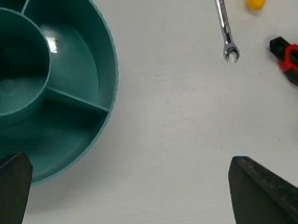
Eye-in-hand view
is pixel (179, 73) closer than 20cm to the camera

no

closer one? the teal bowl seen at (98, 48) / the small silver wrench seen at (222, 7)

the teal bowl

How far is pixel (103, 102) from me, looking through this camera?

29.2cm

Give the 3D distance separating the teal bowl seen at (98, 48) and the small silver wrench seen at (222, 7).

15.3cm

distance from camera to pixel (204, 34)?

38.8cm

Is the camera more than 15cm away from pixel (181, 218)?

yes

